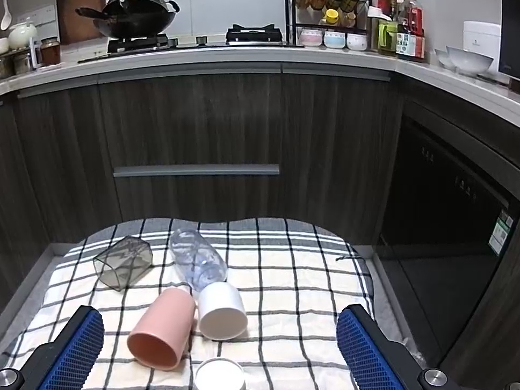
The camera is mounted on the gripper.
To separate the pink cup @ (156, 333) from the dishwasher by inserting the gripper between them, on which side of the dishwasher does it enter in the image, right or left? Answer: Left
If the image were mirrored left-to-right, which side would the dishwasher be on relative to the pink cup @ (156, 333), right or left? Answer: Left
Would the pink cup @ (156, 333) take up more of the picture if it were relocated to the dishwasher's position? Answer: No
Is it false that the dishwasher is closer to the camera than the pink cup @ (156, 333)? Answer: Yes
